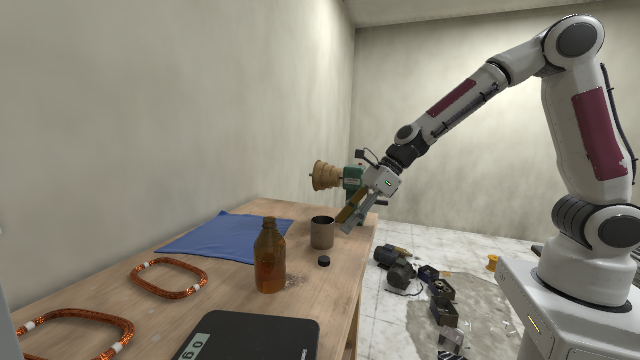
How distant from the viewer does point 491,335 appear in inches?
57.42

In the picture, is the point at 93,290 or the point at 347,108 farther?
the point at 347,108

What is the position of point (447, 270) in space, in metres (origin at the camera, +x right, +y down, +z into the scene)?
(1.177, 0.835, 2.131)

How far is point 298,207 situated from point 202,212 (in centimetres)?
40.4

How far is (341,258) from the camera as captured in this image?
669 millimetres

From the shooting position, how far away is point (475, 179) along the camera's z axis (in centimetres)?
282.0

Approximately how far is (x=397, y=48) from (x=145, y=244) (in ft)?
10.335

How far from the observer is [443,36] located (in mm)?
2645

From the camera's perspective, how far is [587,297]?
50.6cm

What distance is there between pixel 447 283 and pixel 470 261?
2.142ft

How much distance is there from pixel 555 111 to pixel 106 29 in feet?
3.411

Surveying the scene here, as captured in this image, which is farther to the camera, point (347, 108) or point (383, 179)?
point (347, 108)

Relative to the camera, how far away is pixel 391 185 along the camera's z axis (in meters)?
0.571

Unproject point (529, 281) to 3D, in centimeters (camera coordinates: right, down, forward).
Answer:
(52.9, 25.6, 58.3)

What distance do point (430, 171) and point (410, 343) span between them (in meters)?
2.111

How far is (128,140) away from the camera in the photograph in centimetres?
61.9

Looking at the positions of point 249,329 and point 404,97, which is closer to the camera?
point 249,329

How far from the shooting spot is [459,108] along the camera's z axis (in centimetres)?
53.0

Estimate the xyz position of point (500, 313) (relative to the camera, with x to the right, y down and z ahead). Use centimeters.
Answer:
(128.1, 94.7, 163.9)

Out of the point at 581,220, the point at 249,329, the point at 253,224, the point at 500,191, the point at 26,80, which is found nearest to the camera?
the point at 249,329

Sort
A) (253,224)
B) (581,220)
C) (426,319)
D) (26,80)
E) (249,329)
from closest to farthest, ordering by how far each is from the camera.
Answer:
1. (249,329)
2. (26,80)
3. (581,220)
4. (253,224)
5. (426,319)

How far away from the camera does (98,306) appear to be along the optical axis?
0.470 metres

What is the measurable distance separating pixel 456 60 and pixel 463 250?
2.139 metres
